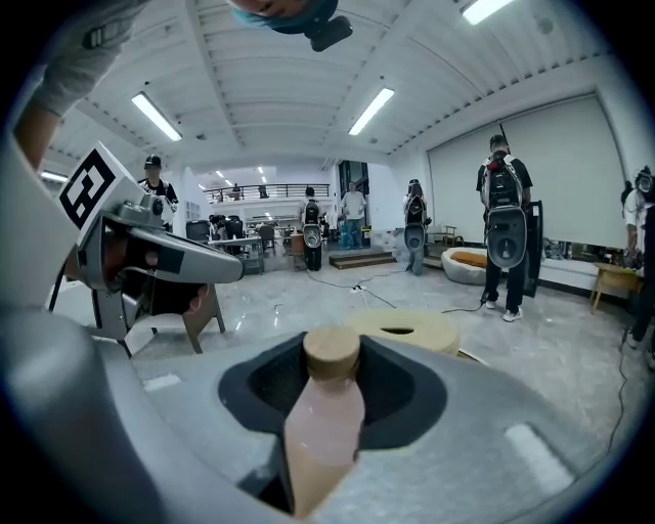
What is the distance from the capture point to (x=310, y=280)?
2.610 metres

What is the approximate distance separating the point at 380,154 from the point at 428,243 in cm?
288.5

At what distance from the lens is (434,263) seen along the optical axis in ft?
9.116

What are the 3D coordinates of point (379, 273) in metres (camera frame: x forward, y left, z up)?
(2.743, -0.850, -0.292)

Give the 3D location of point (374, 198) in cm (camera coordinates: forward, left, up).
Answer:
(521.9, -148.1, 214.6)

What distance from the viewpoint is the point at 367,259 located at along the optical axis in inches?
146.84

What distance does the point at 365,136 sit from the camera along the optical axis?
3072mm

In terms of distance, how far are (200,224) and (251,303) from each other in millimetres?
2855

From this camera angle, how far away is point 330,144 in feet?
10.936

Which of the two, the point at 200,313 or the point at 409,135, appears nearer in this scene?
the point at 200,313

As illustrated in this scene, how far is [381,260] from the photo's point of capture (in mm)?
3662

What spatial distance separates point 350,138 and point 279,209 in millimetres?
5567

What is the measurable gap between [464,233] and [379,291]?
2.403 m

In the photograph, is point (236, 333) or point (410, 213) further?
point (410, 213)

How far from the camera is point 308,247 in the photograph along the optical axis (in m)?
3.146

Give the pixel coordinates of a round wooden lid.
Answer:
(333, 352)

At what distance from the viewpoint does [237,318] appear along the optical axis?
1.350m
